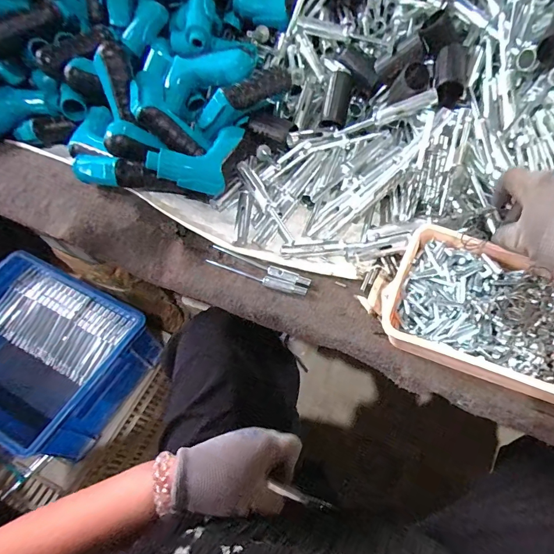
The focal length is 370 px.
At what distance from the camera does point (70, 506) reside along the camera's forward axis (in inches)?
13.17

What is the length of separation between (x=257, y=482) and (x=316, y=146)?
39.7 centimetres

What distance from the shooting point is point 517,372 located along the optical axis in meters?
0.302

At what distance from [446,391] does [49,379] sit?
0.916 metres

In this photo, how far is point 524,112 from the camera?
40.6cm

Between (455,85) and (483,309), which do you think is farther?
(455,85)

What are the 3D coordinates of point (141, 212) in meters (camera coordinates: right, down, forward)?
(-0.159, -0.074, 0.463)

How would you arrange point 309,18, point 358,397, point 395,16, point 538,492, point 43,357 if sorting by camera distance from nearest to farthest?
1. point 538,492
2. point 395,16
3. point 309,18
4. point 43,357
5. point 358,397

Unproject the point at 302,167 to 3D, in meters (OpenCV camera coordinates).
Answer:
(0.035, -0.137, 0.479)

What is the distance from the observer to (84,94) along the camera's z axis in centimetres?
56.6

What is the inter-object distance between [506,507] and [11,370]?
3.140ft

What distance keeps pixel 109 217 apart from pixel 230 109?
198 mm

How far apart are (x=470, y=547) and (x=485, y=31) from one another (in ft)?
2.039

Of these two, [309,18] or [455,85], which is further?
[309,18]

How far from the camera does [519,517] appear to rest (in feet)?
1.262

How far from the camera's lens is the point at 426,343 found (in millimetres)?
327

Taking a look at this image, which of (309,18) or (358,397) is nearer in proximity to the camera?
(309,18)

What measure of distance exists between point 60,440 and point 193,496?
1.210ft

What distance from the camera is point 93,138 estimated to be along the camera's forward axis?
563mm

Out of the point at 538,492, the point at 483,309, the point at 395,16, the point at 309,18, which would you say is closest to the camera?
the point at 483,309

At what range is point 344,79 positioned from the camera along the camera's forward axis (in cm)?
48.7

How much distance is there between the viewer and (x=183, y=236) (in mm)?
462

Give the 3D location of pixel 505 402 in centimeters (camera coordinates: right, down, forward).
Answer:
(21.7, 11.8, 31.6)
